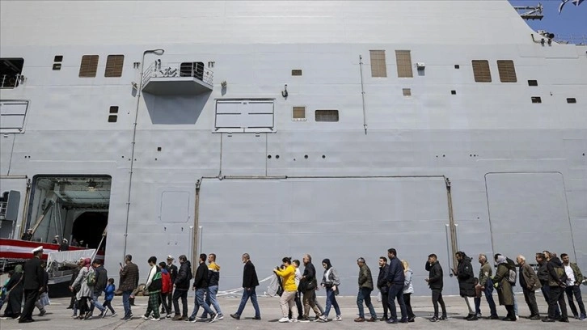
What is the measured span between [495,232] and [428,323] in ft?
20.9

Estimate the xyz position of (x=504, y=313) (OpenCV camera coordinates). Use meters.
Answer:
(4.56, 3.20, 9.16)

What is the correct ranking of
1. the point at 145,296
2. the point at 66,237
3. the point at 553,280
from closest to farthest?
1. the point at 553,280
2. the point at 145,296
3. the point at 66,237

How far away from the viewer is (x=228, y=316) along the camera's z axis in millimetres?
8922

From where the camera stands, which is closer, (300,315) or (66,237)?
(300,315)

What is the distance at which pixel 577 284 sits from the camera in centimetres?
853

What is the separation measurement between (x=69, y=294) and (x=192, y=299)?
15.3 ft

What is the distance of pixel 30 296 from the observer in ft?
26.8

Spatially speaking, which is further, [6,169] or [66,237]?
[66,237]

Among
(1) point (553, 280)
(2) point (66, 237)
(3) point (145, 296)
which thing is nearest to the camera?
(1) point (553, 280)

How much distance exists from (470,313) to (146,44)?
42.5 ft

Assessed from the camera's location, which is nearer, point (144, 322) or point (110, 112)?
point (144, 322)

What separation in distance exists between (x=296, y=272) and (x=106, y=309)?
4.21 metres

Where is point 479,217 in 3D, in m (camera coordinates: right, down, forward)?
(5.74, 1.61, 13.13)

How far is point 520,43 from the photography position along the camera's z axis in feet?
49.2

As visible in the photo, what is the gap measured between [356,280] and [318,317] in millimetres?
4401

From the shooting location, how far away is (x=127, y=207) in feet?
43.5

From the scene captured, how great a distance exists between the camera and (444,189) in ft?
43.7

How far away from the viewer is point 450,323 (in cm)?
793

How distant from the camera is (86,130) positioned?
13953 millimetres

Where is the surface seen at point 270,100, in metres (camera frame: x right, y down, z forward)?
(-0.77, -2.15, 14.20)

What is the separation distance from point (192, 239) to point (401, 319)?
7.09 metres

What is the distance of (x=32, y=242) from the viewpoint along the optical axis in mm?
12367
